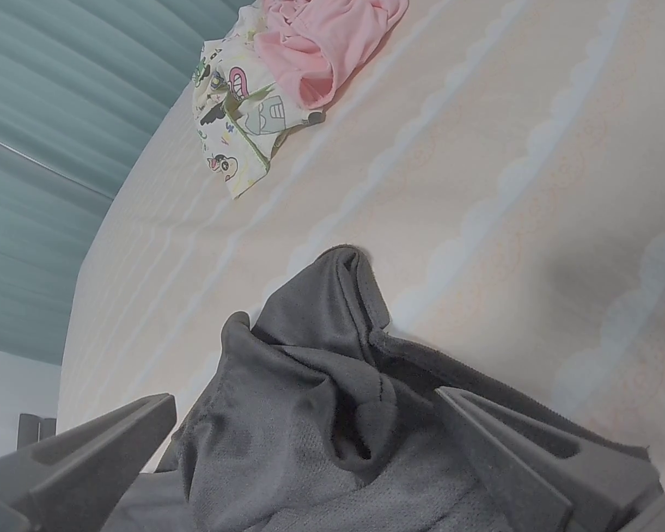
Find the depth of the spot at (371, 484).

approx. 10.5 centimeters

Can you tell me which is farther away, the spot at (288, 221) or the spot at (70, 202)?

the spot at (70, 202)

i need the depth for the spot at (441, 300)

approx. 13.1 centimeters

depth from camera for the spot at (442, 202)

approx. 14.7 centimeters

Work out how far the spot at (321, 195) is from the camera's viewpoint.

approx. 20.3 centimeters

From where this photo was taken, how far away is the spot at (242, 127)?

approx. 25.7 centimeters

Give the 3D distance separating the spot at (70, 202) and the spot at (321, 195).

approx. 179.0 centimeters

